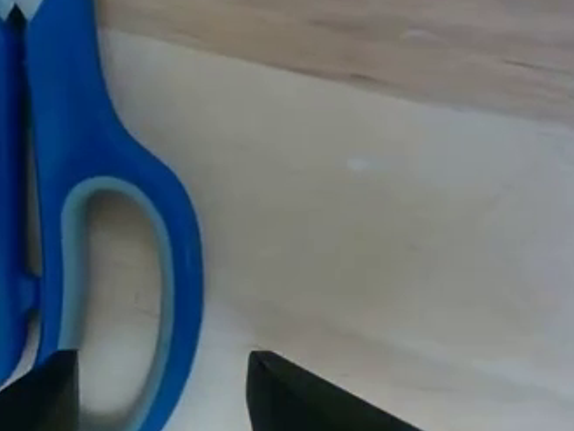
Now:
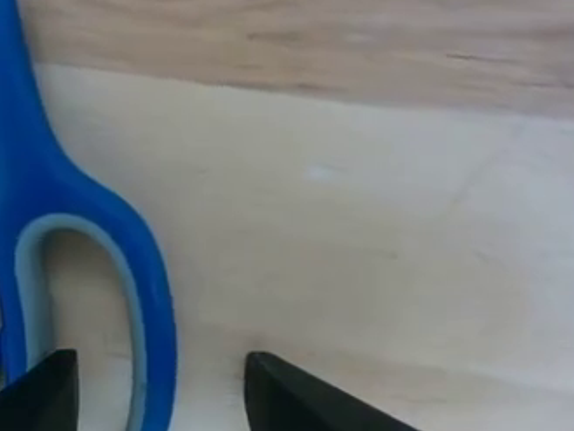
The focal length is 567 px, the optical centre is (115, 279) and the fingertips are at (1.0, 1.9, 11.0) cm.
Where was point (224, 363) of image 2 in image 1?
[245, 331]
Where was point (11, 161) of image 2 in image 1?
[67, 122]
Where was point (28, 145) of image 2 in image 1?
[86, 109]
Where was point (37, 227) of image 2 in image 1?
[85, 187]
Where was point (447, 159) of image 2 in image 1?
[487, 163]
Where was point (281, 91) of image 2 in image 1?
[337, 80]
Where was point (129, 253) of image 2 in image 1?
[169, 221]
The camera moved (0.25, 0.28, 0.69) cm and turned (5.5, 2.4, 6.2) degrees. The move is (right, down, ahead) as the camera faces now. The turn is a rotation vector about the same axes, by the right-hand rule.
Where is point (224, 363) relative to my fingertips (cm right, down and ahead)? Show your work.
Match in image 1: (245, 331)
Lens distortion: small, but the parallax is too slight for a reliable depth
Depth ≈ 10.6 cm
Right of the camera = (x - centre x) · depth / focal length = (224 - 115) · 10.6 / 567 = 2.0 cm
Down from the camera = (y - centre y) · depth / focal length = (363 - 279) · 10.6 / 567 = 1.6 cm
Offset = (right, down, depth) - fingertips = (2.0, 1.6, 10.6) - (1.0, 1.9, 11.0) = (1.0, -0.3, -0.4) cm
If I closed now, would that point be between the fingertips? yes
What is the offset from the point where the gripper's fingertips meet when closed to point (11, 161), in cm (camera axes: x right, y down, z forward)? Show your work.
Match in image 1: (67, 122)
Lens distortion: small
Corrected for the turn = (67, 122) rotated by (-5.5, -2.4, -6.2) degrees = (31, 186)
Shift in y = 186 - 161 = 25 px
Pixels from centre = 186 - 279 = -93 px
Depth = (focal length · move down - pixels from centre · move ahead) / shift = (567 · 0.28 - (-93) · 0.69) / 25 = (158.76 - (-64.17)) / 25 = 222.93 / 25 = 8.9 cm
Right of the camera = (x - centre x) · depth / focal length = (11 - 115) · 8.9 / 567 = -1.6 cm
Down from the camera = (y - centre y) · depth / focal length = (161 - 279) · 8.9 / 567 = -1.9 cm
Offset = (right, down, depth) - fingertips = (-1.6, -1.9, 8.9) - (1.0, 1.9, 11.0) = (-2.6, -3.8, -2.1) cm
If I closed now, would that point be between the fingertips? no
